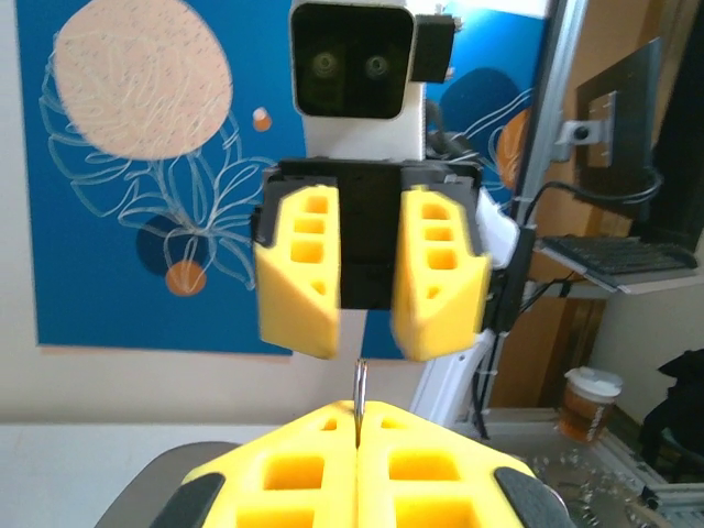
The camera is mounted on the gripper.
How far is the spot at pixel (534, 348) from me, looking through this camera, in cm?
113
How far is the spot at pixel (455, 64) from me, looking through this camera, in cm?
69
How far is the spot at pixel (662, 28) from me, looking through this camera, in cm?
96
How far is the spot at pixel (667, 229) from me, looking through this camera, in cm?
225
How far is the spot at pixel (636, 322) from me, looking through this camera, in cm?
235
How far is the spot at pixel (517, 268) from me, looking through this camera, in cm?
48
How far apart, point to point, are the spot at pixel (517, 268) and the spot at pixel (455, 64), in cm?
38
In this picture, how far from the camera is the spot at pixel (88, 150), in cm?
63
